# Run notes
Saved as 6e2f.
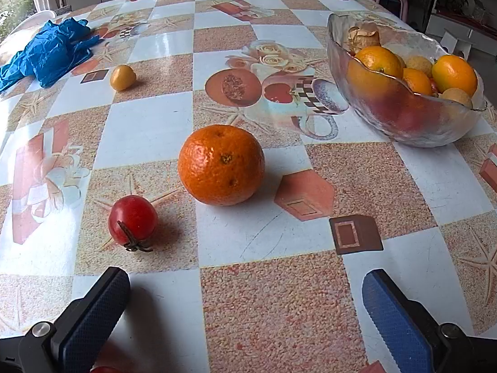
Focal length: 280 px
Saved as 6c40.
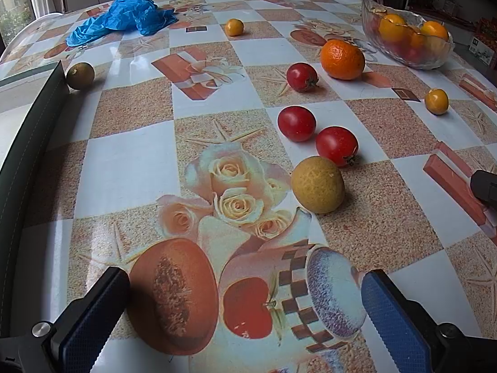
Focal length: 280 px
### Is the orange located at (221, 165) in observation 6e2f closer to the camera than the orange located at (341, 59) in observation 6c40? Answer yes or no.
Yes.

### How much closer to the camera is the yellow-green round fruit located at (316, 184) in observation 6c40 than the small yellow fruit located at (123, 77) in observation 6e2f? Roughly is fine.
0.06 meters.

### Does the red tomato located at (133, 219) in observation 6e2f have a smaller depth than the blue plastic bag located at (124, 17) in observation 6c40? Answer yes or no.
Yes.

